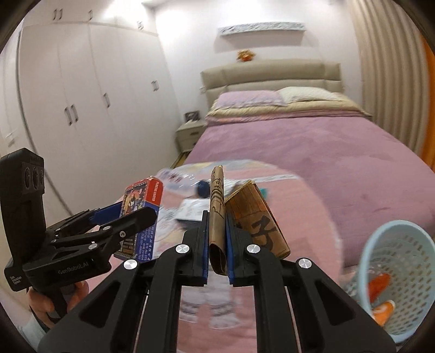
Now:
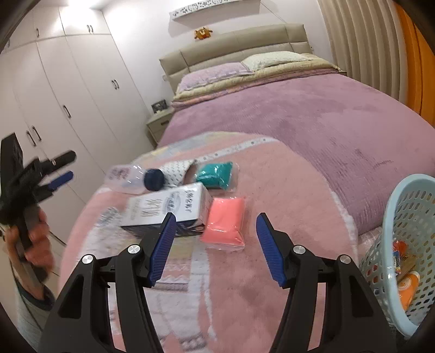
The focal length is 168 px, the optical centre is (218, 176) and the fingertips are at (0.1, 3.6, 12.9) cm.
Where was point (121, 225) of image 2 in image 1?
[177, 218]
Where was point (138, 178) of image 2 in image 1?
[189, 185]
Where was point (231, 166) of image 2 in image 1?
[266, 192]
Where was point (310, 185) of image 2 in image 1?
[317, 217]
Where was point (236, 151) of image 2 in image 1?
[270, 181]
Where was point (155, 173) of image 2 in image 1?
[205, 184]
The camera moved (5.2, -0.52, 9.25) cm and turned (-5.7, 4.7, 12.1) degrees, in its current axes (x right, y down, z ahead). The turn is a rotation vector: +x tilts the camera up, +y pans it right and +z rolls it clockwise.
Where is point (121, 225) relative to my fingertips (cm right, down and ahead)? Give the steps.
Match in image 1: (177, 218)
Lens distortion: too large to triangulate
Depth ≈ 20.8 cm
Right of the camera ≈ -14.0 cm
Down from the camera ≈ 7.0 cm
From the fingertips = (right, down, depth) - fingertips = (-14.0, 7.0, 20.8) - (0.1, 3.6, 12.9) = (-14.1, 3.4, 7.9) cm
Between the fingers? no
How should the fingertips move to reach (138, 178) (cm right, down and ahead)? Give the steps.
Match in image 1: (189, 185)
Lens distortion: too large to triangulate
Depth ≈ 27.8 cm
Right of the camera ≈ -14.3 cm
Down from the camera ≈ 0.3 cm
From the fingertips = (right, down, depth) - fingertips = (-14.3, 0.3, 27.8) - (0.1, 3.6, 12.9) = (-14.4, -3.3, 14.9) cm
Between the fingers? no
